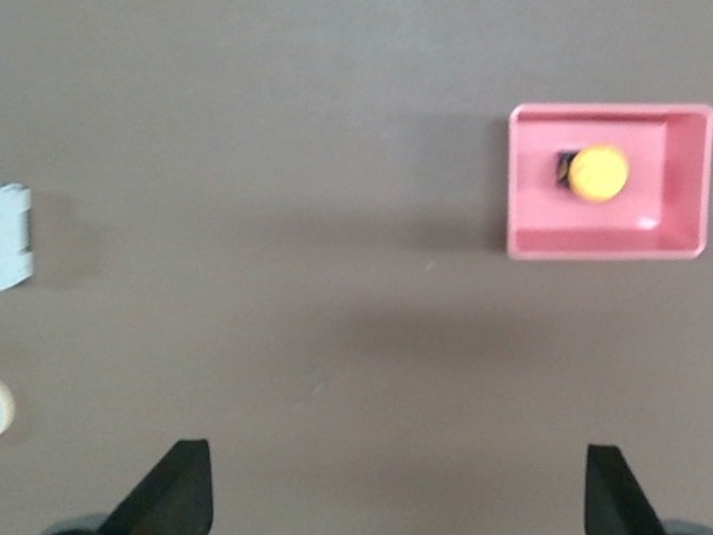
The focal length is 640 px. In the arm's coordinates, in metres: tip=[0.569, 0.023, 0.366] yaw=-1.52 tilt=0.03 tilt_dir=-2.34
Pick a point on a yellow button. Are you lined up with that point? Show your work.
Yellow button: pixel (598, 172)
Going straight down, the gripper lands at: (420, 240)
Gap right in the image: about 0.125 m
Gap up in the image: about 0.059 m
Image right, in the arm's axes = (cos(yaw), sin(yaw)) = (cos(-1.52), sin(-1.52)) = (0.051, -0.999)
Image up, in the arm's axes = (-sin(yaw), cos(yaw)) = (0.999, 0.051)
Move = gap right * image right + gap up * image up = 0.125 * (0.051, -0.999) + 0.059 * (0.999, 0.051) = (0.065, -0.122) m
New position = tip + move = (0.569, 0.023) + (0.065, -0.122) = (0.634, -0.099) m
Length of the move = sqrt(0.065^2 + (-0.122)^2) = 0.138 m
Lined up (within 0.02 m)? 0.138 >= 0.02, so no
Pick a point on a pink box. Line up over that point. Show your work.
Pink box: pixel (657, 218)
Going straight down, the gripper lands at: (420, 240)
Gap right in the image: about 0.197 m
Gap up in the image: about 0.015 m
Image right, in the arm's axes = (cos(yaw), sin(yaw)) = (cos(-1.52), sin(-1.52)) = (0.051, -0.999)
Image up, in the arm's axes = (-sin(yaw), cos(yaw)) = (0.999, 0.051)
Move = gap right * image right + gap up * image up = 0.197 * (0.051, -0.999) + 0.015 * (0.999, 0.051) = (0.025, -0.196) m
New position = tip + move = (0.569, 0.023) + (0.025, -0.196) = (0.594, -0.173) m
Length of the move = sqrt(0.025^2 + (-0.196)^2) = 0.198 m
Lined up before moving (within 0.02 m)? 0.198 >= 0.02, so no
